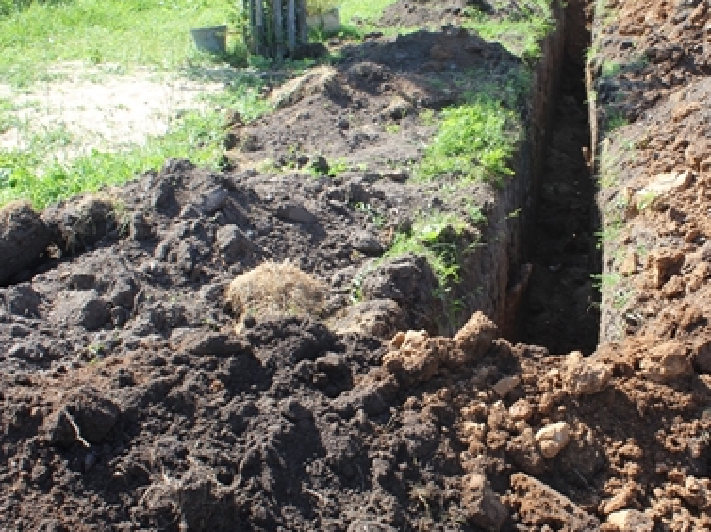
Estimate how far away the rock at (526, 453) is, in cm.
382.6
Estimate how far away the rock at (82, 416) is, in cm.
338.9
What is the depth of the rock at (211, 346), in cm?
393.0
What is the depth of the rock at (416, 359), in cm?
403.5
